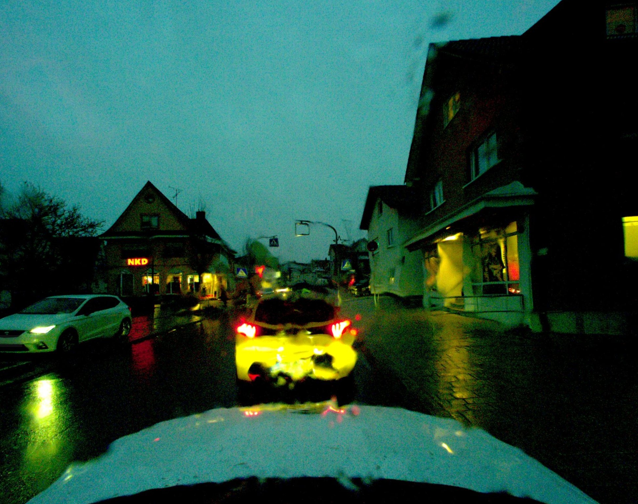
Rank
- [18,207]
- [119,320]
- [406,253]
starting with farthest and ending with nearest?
[406,253], [18,207], [119,320]

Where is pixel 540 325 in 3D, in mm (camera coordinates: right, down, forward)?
(5732, 1903, 8512)

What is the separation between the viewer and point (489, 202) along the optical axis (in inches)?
345

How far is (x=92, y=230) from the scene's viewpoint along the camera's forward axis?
1543 cm

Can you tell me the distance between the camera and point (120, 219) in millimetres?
33343

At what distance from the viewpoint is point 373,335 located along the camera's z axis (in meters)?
8.92

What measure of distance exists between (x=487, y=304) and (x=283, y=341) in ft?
29.1

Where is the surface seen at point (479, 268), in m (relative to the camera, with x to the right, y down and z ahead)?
(5.61, 0.61, 11.62)

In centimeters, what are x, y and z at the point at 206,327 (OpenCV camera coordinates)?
(-451, 297, 1224)

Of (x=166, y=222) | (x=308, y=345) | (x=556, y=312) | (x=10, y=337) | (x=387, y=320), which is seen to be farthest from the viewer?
(x=166, y=222)

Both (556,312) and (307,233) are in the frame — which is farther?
(307,233)

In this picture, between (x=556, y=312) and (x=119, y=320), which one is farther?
(x=119, y=320)

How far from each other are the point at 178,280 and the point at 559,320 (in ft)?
107

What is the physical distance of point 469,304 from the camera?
457 inches

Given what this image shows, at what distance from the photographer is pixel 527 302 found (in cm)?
868

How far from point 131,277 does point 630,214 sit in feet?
121

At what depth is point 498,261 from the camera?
10.3m

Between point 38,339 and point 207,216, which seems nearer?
point 38,339

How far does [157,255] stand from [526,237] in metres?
33.7

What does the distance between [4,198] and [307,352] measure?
6.33m

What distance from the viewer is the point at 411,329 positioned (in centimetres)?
937

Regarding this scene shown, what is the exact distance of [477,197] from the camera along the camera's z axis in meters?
8.89

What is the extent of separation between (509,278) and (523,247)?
1094 millimetres
